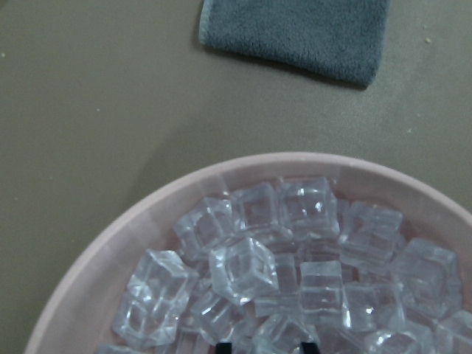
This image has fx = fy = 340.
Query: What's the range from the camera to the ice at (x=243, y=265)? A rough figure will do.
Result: Around 16 cm
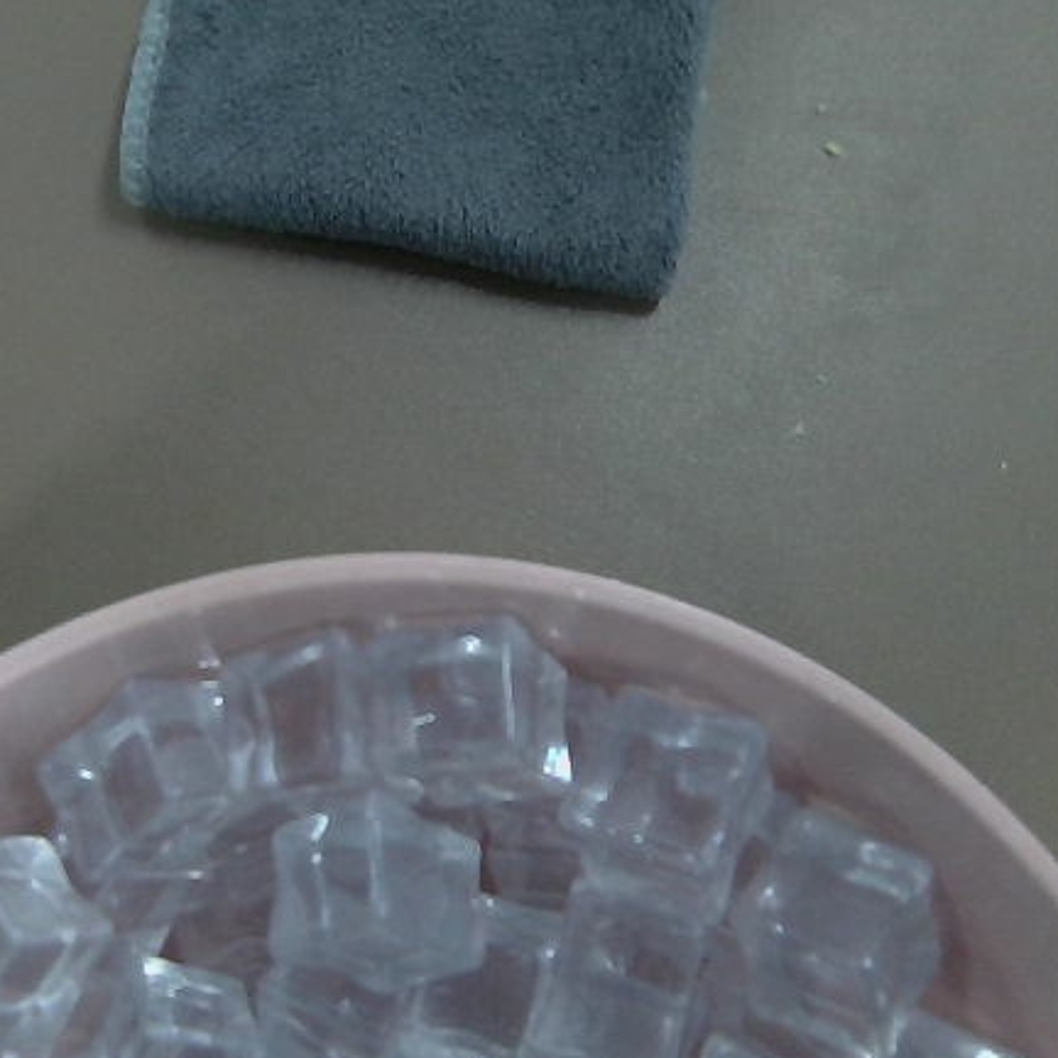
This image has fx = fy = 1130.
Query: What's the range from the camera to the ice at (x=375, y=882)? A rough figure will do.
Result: Around 17 cm
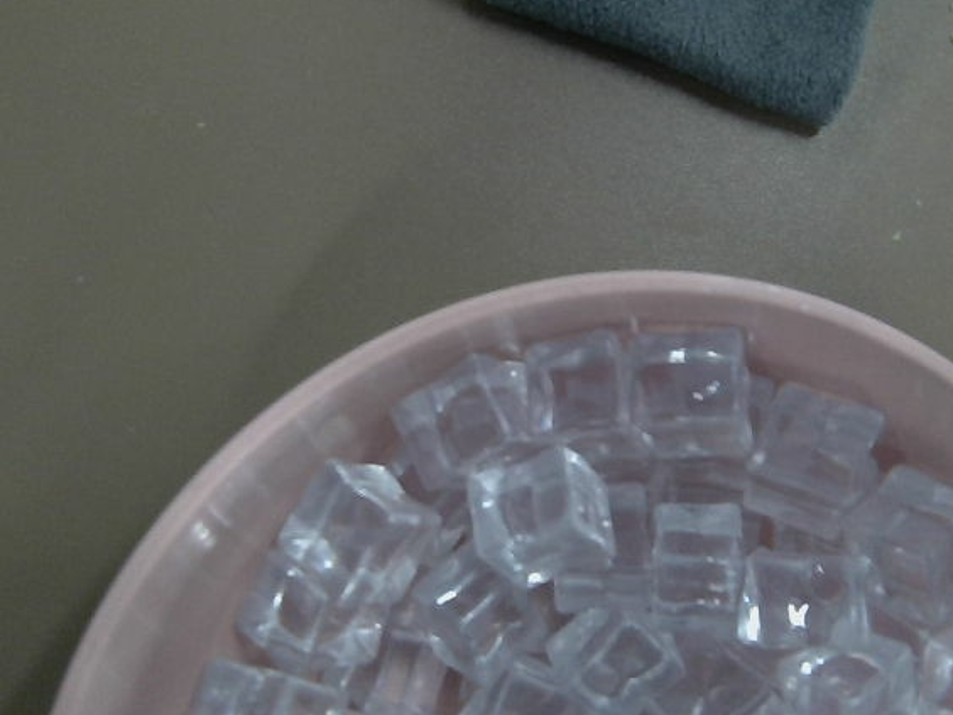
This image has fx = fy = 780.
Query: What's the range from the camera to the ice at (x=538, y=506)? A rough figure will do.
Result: Around 17 cm
